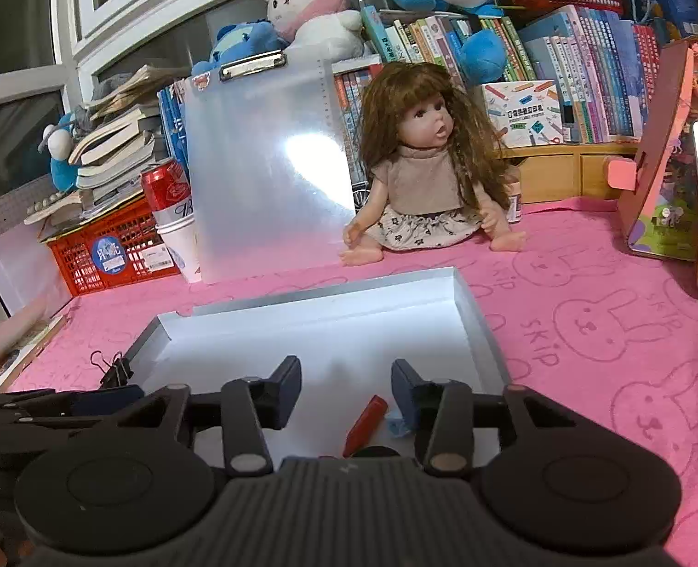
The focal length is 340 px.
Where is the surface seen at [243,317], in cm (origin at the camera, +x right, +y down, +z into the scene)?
(-9.8, 3.2, 30.8)

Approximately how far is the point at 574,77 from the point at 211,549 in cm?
58.0

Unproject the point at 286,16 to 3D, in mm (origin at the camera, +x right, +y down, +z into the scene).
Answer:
(-104, -445, 437)

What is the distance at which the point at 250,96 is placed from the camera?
16.42 inches

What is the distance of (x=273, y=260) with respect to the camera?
43.6 centimetres

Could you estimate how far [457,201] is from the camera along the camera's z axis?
1.240ft

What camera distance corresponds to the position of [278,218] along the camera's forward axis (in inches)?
17.08

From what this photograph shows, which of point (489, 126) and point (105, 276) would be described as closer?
point (489, 126)

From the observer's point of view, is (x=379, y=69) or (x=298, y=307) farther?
(x=379, y=69)

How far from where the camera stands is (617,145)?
37.6 cm

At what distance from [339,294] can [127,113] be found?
0.448 meters

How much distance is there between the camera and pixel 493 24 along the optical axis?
0.376 m

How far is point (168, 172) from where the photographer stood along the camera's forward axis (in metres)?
0.395

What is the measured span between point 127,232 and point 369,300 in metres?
0.472

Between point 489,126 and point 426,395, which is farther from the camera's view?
point 489,126

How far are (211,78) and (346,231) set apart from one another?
0.306m

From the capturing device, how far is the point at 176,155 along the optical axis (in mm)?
460

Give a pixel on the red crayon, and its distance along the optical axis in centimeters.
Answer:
(365, 424), 18.9 centimeters
